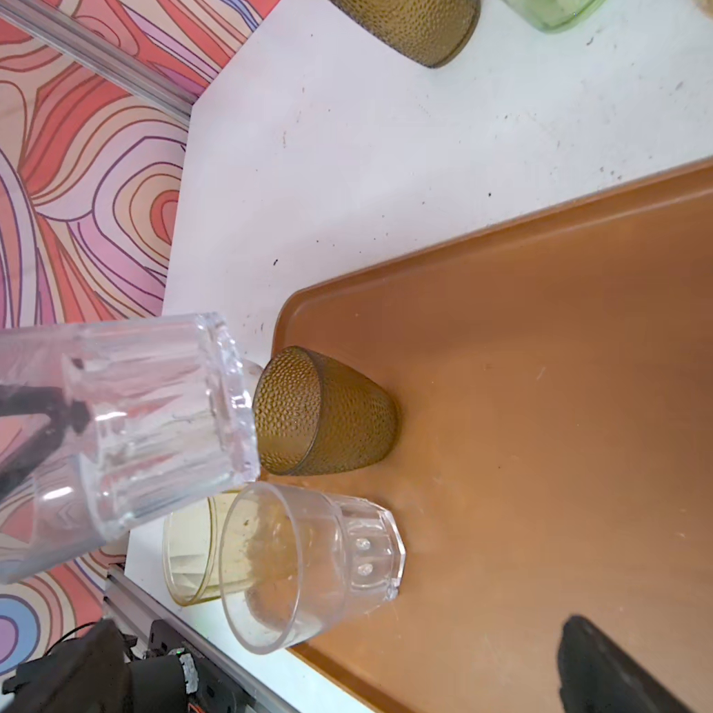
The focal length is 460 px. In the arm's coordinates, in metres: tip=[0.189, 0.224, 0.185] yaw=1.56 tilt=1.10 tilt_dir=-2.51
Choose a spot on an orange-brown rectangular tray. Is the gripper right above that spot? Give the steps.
Orange-brown rectangular tray: at (665, 370)
Where the gripper would land: (628, 591)
Gap right in the image ≈ 0.031 m
Gap up in the image ≈ 0.085 m
Image right, in the arm's axes = (cos(yaw), sin(yaw)) = (cos(1.56), sin(1.56)) = (0.011, 1.000)
Image up, in the arm's axes = (-sin(yaw), cos(yaw)) = (-1.000, 0.011)
Move = gap right × image right + gap up × image up = 0.031 × (0.011, 1.000) + 0.085 × (-1.000, 0.011) = (-0.085, 0.032) m
New position = tip + move = (0.189, 0.224) + (-0.085, 0.032) = (0.104, 0.256) m
Distance to move = √((-0.085)² + 0.032²) = 0.091 m
Lined up (within 0.02 m)? 0.091 ≥ 0.02, so no
